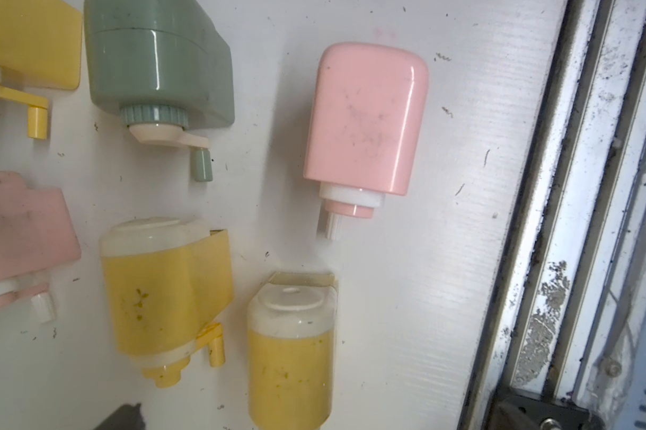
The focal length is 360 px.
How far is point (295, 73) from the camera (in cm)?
24.0
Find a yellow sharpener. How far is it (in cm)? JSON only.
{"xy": [289, 363], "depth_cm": 17.0}
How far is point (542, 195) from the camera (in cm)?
23.4
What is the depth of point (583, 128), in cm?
22.8
